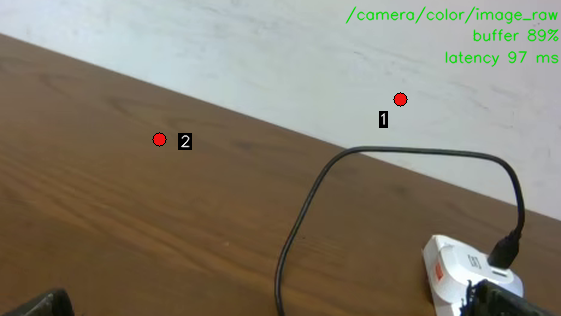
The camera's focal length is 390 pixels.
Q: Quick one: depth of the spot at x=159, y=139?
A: 48.7 centimeters
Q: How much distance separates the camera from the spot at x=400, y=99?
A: 58.0 centimeters
